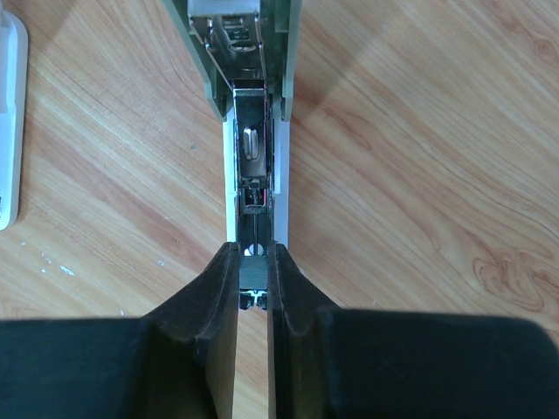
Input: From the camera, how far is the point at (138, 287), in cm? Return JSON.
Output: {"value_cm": 20.0}
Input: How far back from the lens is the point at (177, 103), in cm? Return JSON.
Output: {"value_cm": 17.1}
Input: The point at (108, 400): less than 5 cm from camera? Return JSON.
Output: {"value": true}
